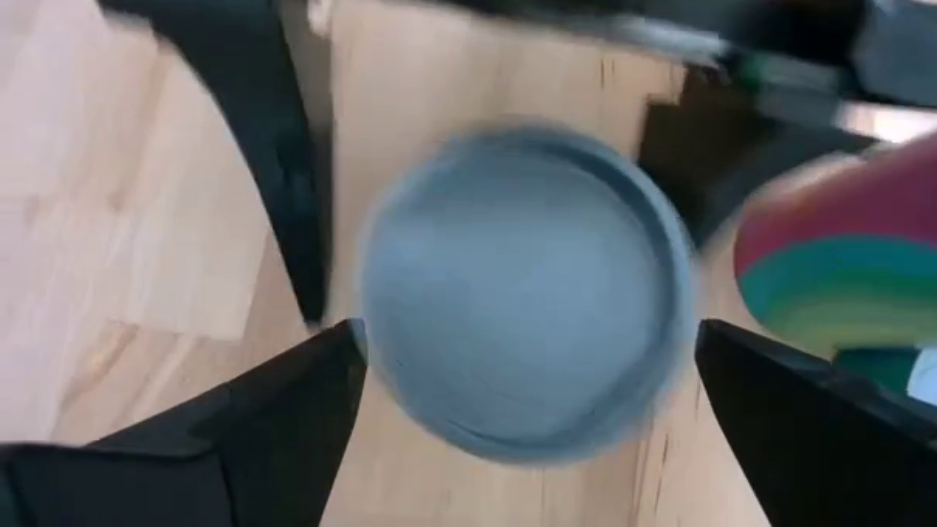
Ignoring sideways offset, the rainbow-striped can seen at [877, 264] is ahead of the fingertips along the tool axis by 30 millimeters.
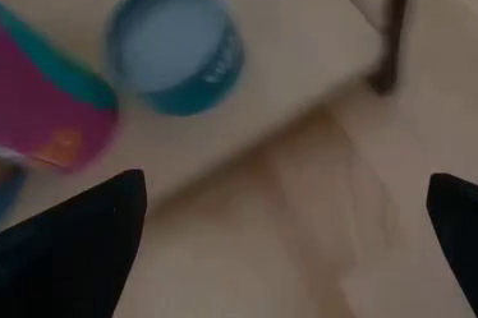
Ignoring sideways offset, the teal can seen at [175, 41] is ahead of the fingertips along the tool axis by 94 millimeters.
